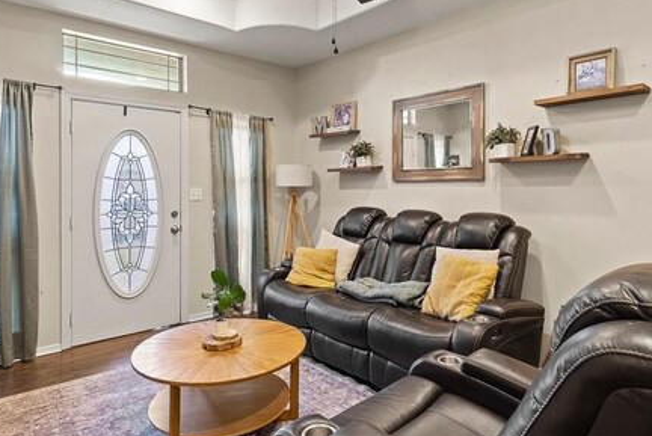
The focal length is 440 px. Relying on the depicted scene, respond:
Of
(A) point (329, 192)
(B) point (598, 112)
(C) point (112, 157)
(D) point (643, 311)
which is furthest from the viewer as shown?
(A) point (329, 192)

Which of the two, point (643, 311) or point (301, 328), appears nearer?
point (643, 311)

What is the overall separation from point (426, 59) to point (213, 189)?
8.09ft

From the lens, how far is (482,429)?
1633 millimetres

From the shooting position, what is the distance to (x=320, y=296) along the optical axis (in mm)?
3322

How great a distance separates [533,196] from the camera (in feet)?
10.3

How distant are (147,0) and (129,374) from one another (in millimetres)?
2872

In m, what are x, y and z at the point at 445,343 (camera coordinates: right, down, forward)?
(0.69, 0.71, 2.49)

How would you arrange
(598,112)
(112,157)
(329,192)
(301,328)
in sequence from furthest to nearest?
1. (329,192)
2. (112,157)
3. (301,328)
4. (598,112)

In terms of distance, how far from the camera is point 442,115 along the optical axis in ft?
12.2

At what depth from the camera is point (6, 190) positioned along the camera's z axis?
341 cm

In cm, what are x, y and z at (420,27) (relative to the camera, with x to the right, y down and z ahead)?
(86, -173, 384)

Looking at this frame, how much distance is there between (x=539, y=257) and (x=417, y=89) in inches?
70.5

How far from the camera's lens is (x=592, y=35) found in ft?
9.14

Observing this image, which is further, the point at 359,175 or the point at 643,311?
the point at 359,175

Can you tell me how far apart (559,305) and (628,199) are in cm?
85

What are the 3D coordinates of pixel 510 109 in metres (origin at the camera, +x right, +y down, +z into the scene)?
(1.41, -0.83, 3.24)

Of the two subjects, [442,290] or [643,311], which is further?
[442,290]

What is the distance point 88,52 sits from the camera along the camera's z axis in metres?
3.91

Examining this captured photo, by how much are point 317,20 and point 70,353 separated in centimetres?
357

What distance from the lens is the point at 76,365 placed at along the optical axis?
3.43 metres

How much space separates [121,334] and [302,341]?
2373 millimetres

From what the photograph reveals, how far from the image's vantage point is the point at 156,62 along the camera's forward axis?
170 inches
